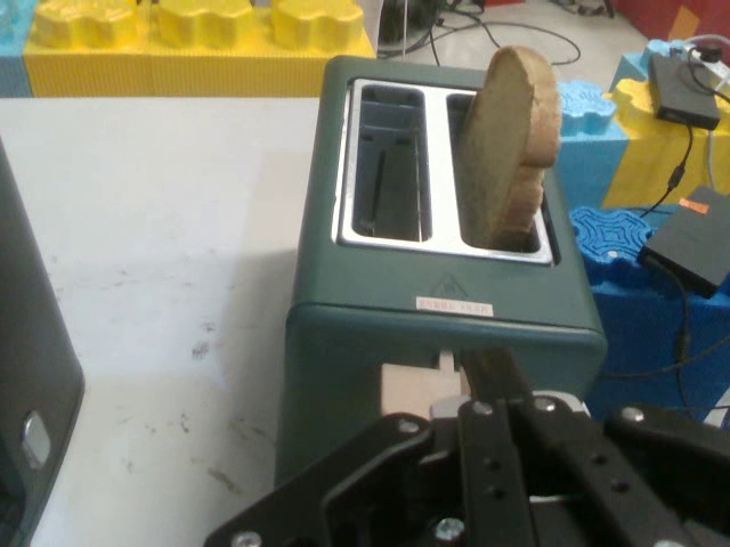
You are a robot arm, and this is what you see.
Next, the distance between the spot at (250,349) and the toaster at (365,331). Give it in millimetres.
The distance is about 202 millimetres.
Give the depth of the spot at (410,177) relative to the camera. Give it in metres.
The depth is 0.409 metres.
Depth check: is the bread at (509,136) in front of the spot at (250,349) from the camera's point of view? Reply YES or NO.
YES
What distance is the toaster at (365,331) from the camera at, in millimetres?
Its depth is about 261 millimetres.
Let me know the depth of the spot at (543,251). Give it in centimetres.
Roughly 29.6 centimetres from the viewpoint.
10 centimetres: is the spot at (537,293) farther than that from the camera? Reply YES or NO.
YES
